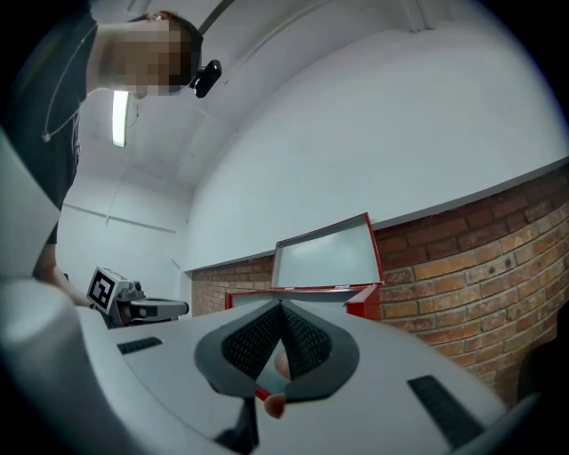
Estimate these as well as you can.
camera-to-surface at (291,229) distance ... 21.8 in
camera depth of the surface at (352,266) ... 12.6 in
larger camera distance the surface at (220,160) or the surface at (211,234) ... the surface at (220,160)
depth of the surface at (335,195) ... 17.7 in
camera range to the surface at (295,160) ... 25.0 in
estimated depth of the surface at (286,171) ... 26.1 in
